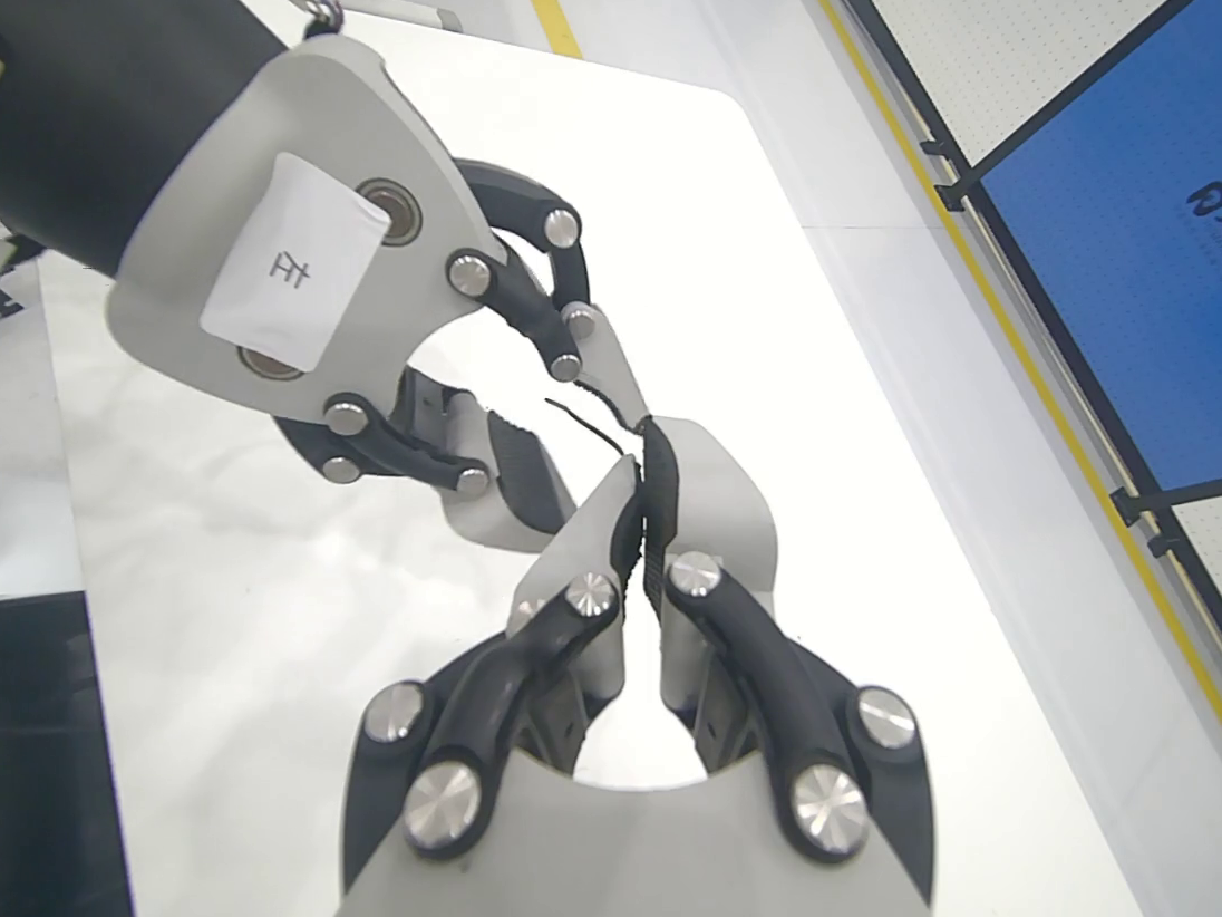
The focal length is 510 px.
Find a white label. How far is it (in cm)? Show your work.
Pixel: (284, 286)
Edge pixels: (254, 349), (337, 182)
Apparent size = √((337 − 254)² + (349 − 182)²) = 186 px
Real size ≈ 3.7 cm
Depth = focal length × real size ÷ apparent size = 510 × 3.7 ÷ 186 = 10.1 cm
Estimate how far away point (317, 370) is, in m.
0.107
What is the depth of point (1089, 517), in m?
1.743
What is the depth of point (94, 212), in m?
0.080
